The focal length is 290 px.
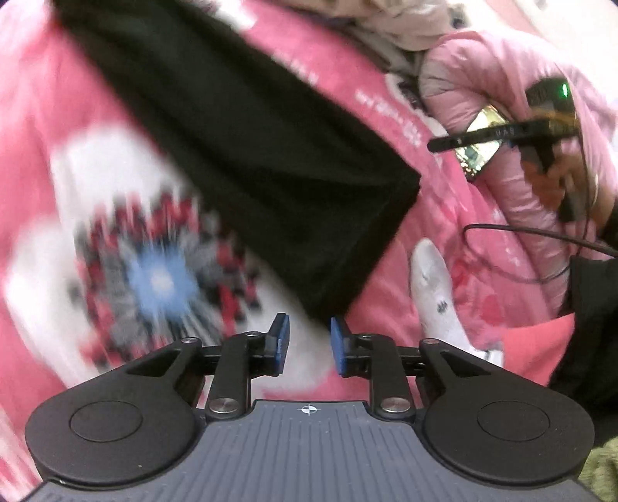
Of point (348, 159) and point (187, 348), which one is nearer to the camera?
point (187, 348)

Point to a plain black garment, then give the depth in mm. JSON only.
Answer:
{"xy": [247, 154], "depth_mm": 216}

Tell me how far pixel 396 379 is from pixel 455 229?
355 millimetres

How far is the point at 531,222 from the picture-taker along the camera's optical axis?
0.482m

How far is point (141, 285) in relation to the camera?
0.489ft

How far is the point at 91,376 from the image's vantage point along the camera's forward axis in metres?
0.113

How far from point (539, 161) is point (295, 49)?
360 millimetres

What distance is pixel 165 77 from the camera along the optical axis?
194mm

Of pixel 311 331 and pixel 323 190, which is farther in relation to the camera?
pixel 323 190

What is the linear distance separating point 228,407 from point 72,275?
0.451ft

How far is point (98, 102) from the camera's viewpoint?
0.165 m

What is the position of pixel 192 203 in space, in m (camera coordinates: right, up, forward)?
(-0.082, 0.036, 0.186)

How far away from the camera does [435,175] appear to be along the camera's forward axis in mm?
399

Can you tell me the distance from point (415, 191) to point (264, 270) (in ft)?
0.733

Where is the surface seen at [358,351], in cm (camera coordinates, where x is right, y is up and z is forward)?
(1.7, -3.5, 10.0)

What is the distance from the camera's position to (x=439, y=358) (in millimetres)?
83

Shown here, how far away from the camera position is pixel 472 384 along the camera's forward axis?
0.204 feet

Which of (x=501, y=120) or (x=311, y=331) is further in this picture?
(x=501, y=120)
